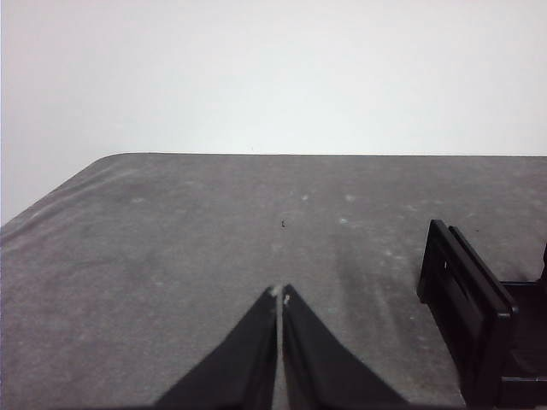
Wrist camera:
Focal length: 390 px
Please report the distance between the lens and the rack at <479, 319>. (Unit: centimeters) Answer in JSON.

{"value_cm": 24.8}

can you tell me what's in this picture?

a mostly empty grey tabletop against a white background, with a dark slotted object on the right and dark gripper fingers at the bottom.

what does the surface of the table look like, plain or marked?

grey and mottled with small pale specks

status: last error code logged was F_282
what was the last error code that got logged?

the last error code logged was F_282.

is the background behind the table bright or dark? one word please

bright

